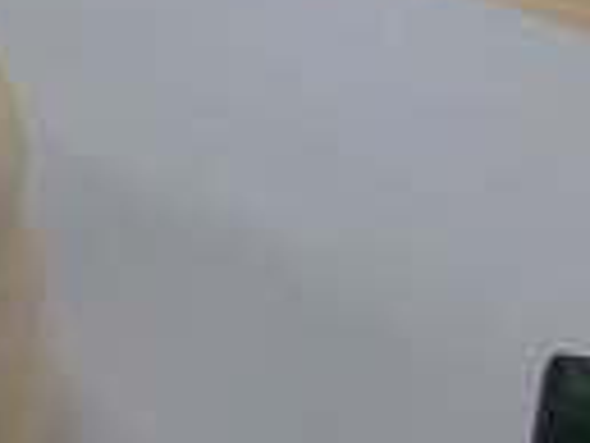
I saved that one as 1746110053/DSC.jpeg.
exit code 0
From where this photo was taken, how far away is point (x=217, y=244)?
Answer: 27.7 centimetres
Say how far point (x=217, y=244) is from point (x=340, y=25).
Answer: 11.2 centimetres
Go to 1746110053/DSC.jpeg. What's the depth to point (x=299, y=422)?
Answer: 23.6 centimetres
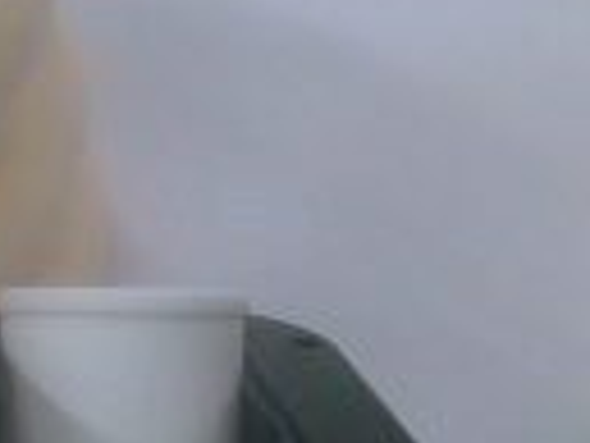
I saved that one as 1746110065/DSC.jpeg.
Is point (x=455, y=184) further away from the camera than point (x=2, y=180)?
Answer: yes
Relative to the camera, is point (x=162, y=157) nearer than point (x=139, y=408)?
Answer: no
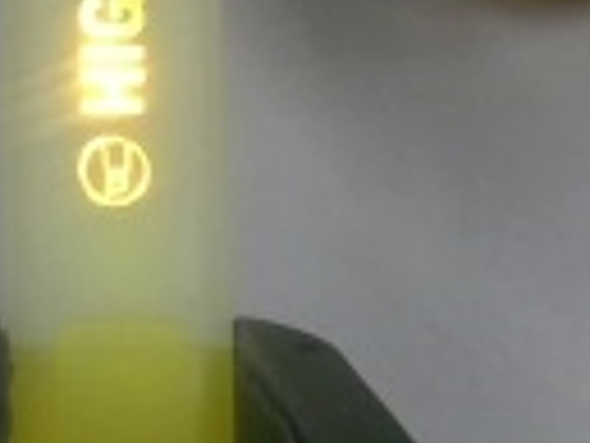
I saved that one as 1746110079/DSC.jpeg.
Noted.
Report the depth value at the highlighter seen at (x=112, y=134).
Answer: 8.6 centimetres
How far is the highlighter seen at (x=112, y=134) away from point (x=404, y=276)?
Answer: 9.8 centimetres
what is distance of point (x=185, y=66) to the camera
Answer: 8.9 centimetres
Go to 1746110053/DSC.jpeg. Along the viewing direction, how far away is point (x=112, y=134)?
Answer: 30.9 centimetres
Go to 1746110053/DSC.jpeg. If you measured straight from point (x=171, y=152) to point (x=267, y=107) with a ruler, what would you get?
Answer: 3.6 centimetres
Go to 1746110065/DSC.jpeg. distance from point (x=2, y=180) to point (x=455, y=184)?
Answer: 10.8 centimetres
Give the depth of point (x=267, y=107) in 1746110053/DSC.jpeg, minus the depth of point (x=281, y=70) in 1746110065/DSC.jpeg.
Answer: 7.9 centimetres
